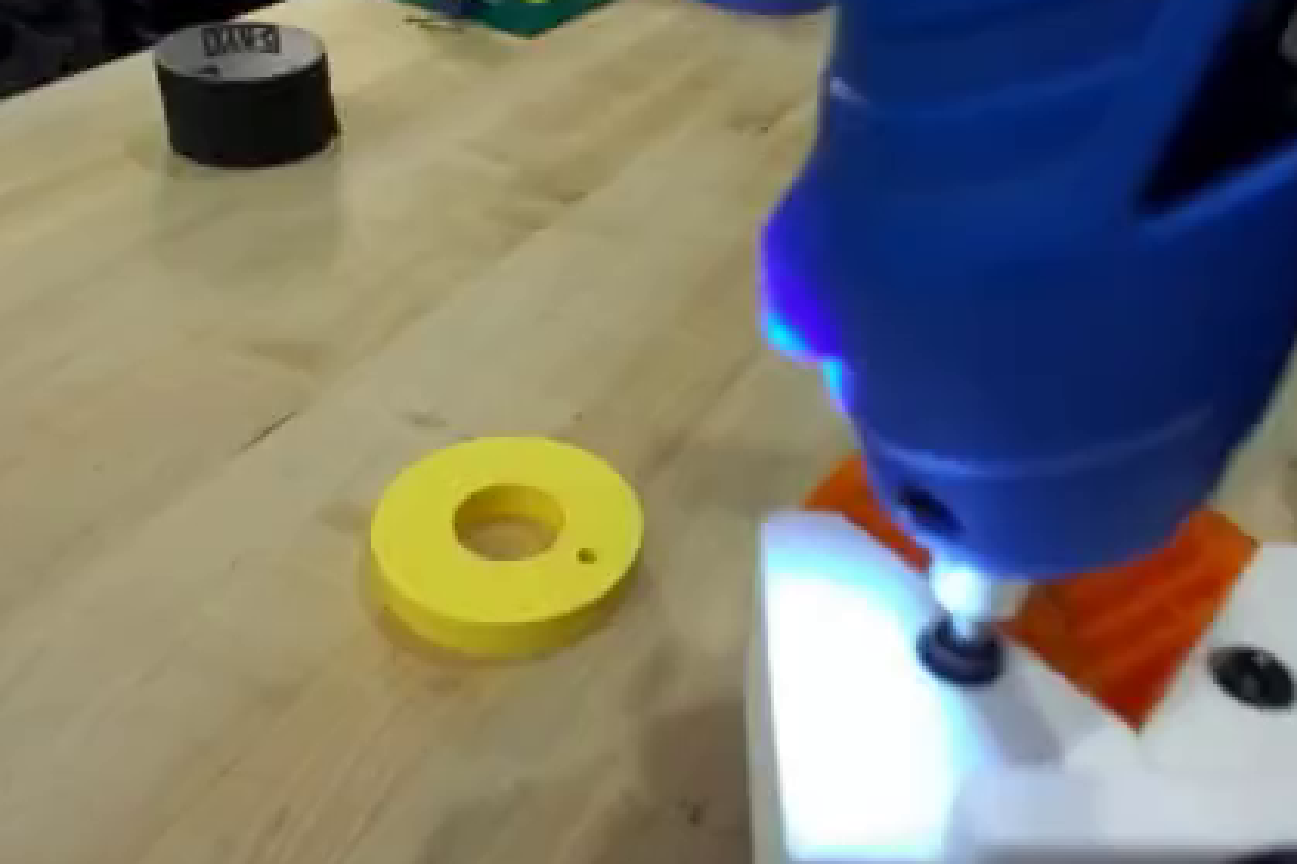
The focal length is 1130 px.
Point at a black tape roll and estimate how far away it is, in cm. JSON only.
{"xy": [246, 91], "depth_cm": 55.7}
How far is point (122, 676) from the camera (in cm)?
32.6
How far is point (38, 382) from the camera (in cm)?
42.7
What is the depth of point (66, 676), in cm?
32.4
